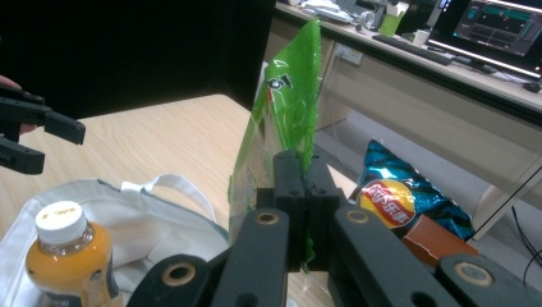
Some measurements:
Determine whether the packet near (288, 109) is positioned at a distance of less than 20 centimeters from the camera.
Yes
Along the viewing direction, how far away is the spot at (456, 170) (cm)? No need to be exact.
Its depth is about 206 centimeters.
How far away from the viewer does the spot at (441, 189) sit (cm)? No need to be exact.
I'd say 182 centimeters.
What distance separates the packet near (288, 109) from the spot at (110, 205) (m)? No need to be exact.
About 0.30 meters.
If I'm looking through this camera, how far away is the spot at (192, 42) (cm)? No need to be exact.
Approximately 152 centimeters.
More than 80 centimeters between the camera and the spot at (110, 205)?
No
